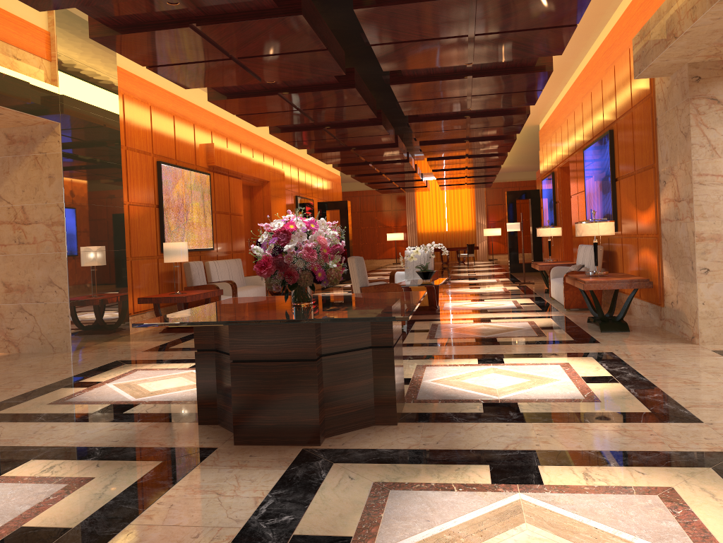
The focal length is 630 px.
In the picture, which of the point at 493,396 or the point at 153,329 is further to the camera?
the point at 153,329

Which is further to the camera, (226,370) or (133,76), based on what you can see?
(133,76)

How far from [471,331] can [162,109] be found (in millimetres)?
6209

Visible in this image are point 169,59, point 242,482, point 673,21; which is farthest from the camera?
point 169,59

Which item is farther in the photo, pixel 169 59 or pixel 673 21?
pixel 169 59

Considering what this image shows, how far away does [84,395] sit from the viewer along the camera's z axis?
16.9ft

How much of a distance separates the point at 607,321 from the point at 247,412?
508 cm

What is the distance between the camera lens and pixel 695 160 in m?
6.05

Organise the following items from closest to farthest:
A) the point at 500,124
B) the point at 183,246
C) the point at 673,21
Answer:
1. the point at 673,21
2. the point at 183,246
3. the point at 500,124

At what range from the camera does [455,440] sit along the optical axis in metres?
3.55

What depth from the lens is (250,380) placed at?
11.9 feet

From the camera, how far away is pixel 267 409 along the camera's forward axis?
11.9 feet

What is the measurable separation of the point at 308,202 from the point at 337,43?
39.3 ft

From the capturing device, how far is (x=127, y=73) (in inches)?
362

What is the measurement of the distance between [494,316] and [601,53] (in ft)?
14.2

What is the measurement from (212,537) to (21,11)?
674 centimetres

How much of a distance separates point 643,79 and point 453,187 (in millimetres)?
18898

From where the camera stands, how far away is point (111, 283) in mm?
8404

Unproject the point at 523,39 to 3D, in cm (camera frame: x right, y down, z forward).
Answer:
(177, -226, 684)

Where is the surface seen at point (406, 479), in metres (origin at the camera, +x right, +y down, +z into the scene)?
(0.22, 1.12, 3.02)

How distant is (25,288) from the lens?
7583 mm

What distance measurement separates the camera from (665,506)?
2.60 m

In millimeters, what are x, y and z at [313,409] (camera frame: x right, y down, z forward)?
(-276, 928, 3576)
